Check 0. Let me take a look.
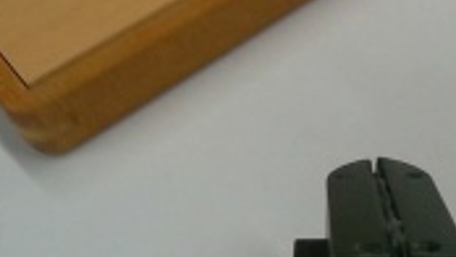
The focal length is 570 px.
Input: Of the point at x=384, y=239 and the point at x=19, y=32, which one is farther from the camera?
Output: The point at x=19, y=32
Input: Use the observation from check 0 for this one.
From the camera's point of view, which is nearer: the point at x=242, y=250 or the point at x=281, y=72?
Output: The point at x=242, y=250
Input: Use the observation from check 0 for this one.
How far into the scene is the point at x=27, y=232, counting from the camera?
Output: Around 16.2 centimetres
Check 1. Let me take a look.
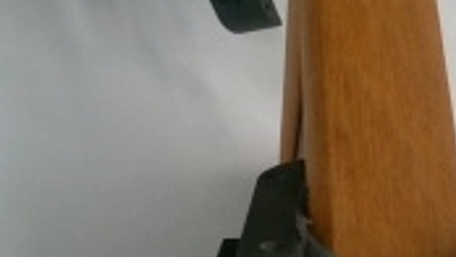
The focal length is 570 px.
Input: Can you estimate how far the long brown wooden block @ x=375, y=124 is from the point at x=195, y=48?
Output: Around 20.5 centimetres
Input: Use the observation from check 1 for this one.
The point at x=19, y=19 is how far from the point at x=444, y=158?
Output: Around 22.0 centimetres
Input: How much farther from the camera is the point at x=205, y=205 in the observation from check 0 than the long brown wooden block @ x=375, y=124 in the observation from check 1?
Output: 7.3 centimetres
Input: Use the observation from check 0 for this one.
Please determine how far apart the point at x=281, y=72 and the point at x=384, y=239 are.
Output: Around 11.2 centimetres
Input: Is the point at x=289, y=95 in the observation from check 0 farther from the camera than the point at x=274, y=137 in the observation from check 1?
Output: No
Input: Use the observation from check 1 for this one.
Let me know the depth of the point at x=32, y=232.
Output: Around 22.3 centimetres
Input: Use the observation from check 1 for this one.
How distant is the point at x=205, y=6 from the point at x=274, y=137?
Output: Around 7.5 centimetres
